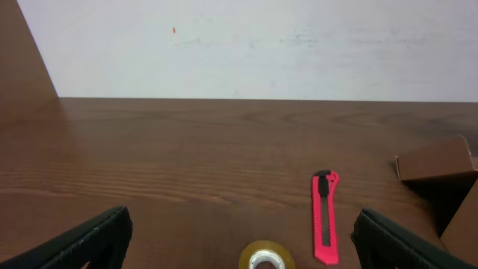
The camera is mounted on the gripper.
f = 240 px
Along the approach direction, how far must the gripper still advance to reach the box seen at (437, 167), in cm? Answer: 16.2
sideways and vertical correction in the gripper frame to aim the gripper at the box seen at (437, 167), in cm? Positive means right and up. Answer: (22.8, -8.4)
